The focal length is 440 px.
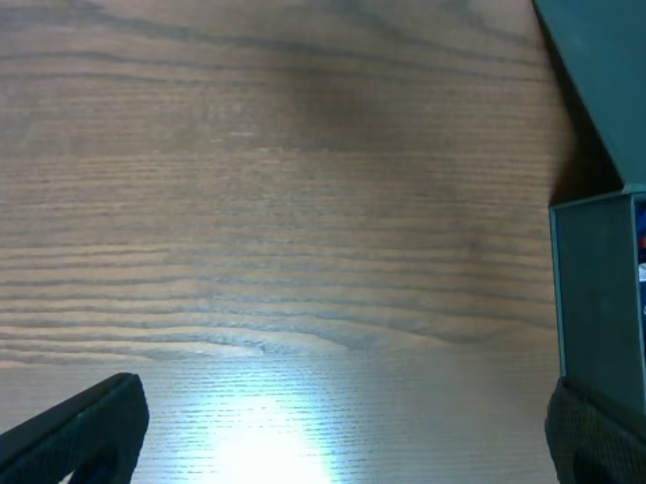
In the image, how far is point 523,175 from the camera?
1.048 ft

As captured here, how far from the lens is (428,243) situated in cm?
31.5

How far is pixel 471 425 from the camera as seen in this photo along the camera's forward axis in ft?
1.024

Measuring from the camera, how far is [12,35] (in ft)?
1.024

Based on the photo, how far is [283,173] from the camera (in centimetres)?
31.4

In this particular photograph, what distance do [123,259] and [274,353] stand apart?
0.123 m

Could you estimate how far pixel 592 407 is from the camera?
76 mm

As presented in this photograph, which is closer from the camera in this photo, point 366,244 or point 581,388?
point 581,388

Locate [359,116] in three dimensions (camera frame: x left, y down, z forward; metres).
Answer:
(-0.027, -0.091, 0.317)

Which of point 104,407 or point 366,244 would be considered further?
point 366,244

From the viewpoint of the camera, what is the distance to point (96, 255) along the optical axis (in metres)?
0.308

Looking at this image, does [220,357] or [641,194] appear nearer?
[641,194]

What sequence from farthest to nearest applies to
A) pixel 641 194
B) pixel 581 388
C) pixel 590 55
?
pixel 590 55 → pixel 641 194 → pixel 581 388

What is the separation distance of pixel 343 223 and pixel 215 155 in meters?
0.102

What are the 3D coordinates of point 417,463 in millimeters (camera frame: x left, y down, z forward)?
(-68, 159, 310)

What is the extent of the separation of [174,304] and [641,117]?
0.327 meters

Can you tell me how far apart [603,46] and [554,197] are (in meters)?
0.109

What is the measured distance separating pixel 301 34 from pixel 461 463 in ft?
1.090

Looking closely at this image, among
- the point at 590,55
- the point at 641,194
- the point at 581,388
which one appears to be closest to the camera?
the point at 581,388

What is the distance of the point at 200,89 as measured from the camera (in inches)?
12.38

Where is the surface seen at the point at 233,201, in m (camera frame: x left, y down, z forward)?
(0.062, -0.028, 0.312)

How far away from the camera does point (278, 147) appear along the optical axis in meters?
0.315

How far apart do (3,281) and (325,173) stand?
23.3 centimetres
